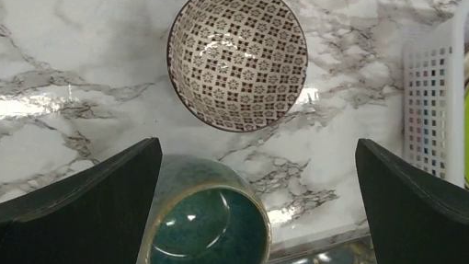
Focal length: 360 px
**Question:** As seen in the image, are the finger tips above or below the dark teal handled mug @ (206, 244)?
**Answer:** above

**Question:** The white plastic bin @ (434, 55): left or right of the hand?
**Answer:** right

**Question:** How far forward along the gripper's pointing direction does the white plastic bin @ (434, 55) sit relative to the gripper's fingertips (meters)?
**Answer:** 0.192 meters

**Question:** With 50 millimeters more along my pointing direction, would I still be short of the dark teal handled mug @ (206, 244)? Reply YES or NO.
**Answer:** NO

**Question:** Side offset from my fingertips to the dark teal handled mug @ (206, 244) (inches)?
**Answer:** left 2.1 inches

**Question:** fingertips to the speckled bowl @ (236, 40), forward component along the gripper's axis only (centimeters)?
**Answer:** 17.1 centimeters

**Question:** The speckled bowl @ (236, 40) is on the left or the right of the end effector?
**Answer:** left

